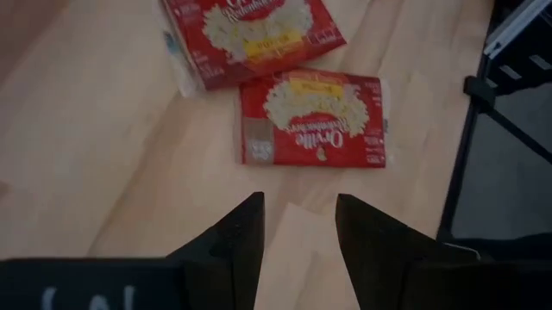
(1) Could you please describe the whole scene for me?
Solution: The photo looks down past two dark gripper fingers onto a light wooden surface. Two red popcorn packets lie close together on it, one of them cut off by the top edge of the photo. On the right, beyond the surface, there is a dark frame-like structure and a grey area.
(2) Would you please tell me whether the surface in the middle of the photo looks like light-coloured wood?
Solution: Yes, it does.
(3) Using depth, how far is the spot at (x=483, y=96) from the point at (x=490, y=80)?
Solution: 0.04 m.
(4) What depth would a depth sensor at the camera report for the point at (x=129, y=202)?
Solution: 0.23 m.
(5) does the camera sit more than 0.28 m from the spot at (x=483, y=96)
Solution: Yes.
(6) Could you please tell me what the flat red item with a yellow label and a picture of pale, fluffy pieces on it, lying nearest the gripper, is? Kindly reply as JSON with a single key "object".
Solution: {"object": "packet of Orville Redenbacher's popcorn"}
